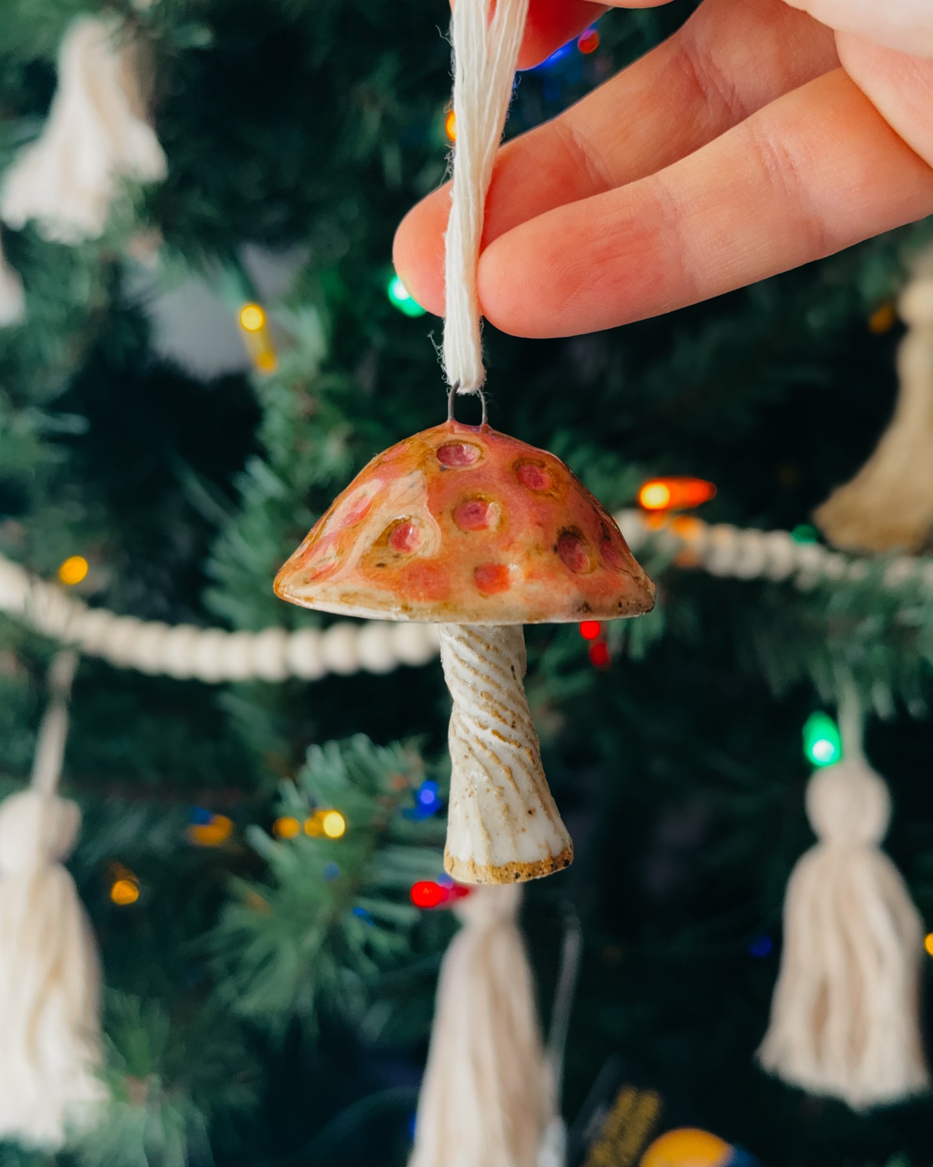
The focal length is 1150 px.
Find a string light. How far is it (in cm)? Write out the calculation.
Pixel: (675, 493)
Edges: (638, 496), (715, 490)
Size in pixels = sqrt((715 - 638)^2 + (496 - 490)^2) = 77 px
Real size ≈ 1.6 cm
Depth = focal length * real size / size in pixels = 1150 * 1.6 / 77 = 23.9 cm
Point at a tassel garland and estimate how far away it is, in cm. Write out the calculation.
Pixel: (849, 954)
Edges: (846, 730), (853, 1107)
Size in pixels = sqrt((853 - 846)^2 + (1107 - 730)^2) = 377 px
Real size ≈ 7.8 cm
Depth = focal length * real size / size in pixels = 1150 * 7.8 / 377 = 23.8 cm
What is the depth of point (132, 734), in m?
0.27
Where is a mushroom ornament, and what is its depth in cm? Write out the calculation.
Pixel: (478, 591)
Edges: (440, 426), (527, 877)
Size in pixels = sqrt((527 - 440)^2 + (877 - 426)^2) = 459 px
Real size ≈ 6.3 cm
Depth = focal length * real size / size in pixels = 1150 * 6.3 / 459 = 15.8 cm
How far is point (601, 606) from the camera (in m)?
0.15
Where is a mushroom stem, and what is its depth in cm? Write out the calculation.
Pixel: (497, 762)
Edges: (478, 624), (511, 881)
Size in pixels = sqrt((511 - 478)^2 + (881 - 624)^2) = 259 px
Real size ≈ 3.8 cm
Depth = focal length * real size / size in pixels = 1150 * 3.8 / 259 = 16.9 cm
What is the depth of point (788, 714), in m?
0.32
